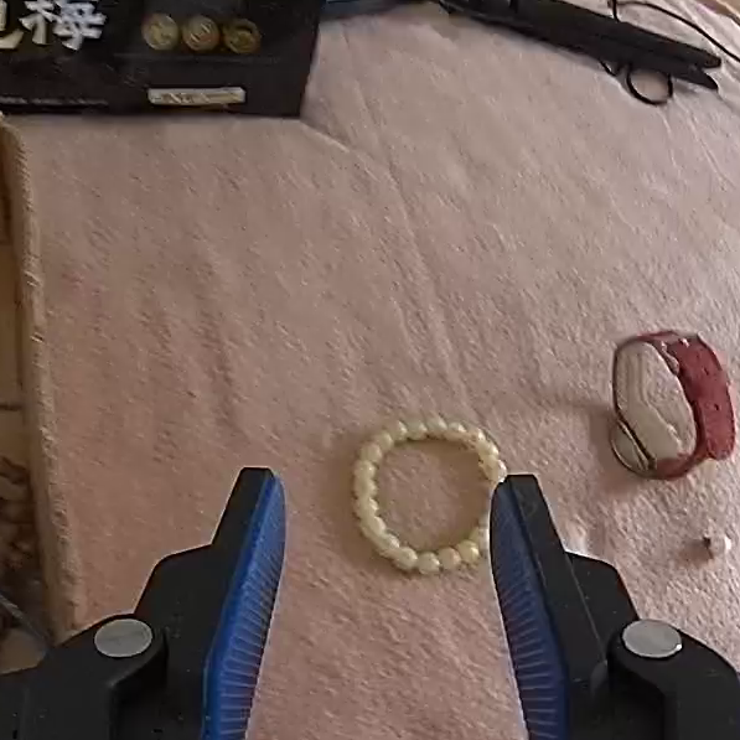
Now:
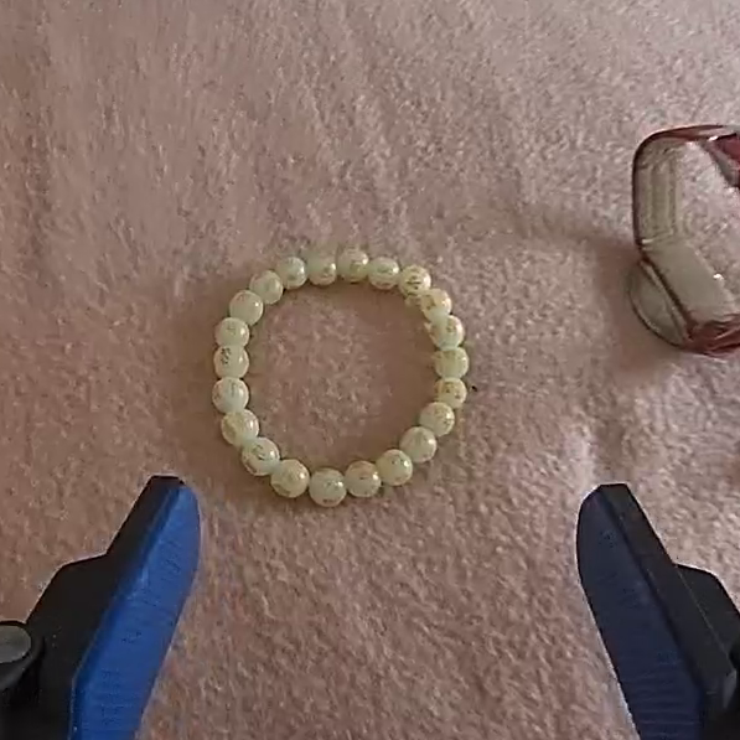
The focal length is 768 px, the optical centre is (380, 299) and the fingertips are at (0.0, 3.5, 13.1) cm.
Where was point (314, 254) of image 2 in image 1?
[409, 419]
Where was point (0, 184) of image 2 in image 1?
[191, 363]
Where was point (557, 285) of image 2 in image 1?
[562, 438]
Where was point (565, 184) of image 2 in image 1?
[568, 368]
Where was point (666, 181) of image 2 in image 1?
[635, 367]
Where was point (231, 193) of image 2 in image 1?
[352, 377]
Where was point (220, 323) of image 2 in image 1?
[355, 463]
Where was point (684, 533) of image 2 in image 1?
[646, 594]
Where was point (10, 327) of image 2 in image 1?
[215, 463]
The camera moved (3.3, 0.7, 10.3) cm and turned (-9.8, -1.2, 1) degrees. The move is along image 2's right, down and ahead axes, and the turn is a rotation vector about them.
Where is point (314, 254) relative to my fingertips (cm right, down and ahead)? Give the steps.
Same point in image 1: (409, 419)
Lens distortion: small
Corrected for the turn = (409, 419) rotated by (9.8, 1.2, -1) degrees = (426, 286)
Parallax in x = 426 − 314 = 112 px
Pixels from centre = 426 − 380 = 46 px
Depth = (focal length × move right − pixels from centre × move ahead) ÷ parallax = (768 × 3.3 − 46 × 10.3) ÷ 112 = (2534.4 − 473.8) ÷ 112 = 2060.6 ÷ 112 = 18.4 cm
Right of the camera = (x − centre x) × depth ÷ focal length = (314 − 380) × 18.4 ÷ 768 = -1.6 cm
Down from the camera = (y − centre y) × depth ÷ focal length = (254 − 299) × 18.4 ÷ 768 = -1.1 cm
From the fingertips = (right, down, depth) − fingertips = (-1.6, -1.1, 18.4) − (0.0, 3.5, 13.1) = (-1.6, -4.6, 5.3) cm
Is that point where the fingertips would close? no
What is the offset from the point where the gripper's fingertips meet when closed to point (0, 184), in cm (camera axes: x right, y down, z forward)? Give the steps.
Same point in image 1: (191, 363)
Lens distortion: too large to triangulate
Depth by eye ≈ 17.9 cm
Right of the camera ≈ -9.8 cm
Down from the camera ≈ -3.0 cm
From the fingertips = (right, down, depth) − fingertips = (-9.8, -3.0, 17.9) − (0.0, 3.5, 13.1) = (-9.8, -6.5, 4.8) cm
Is that point where the fingertips would close? no
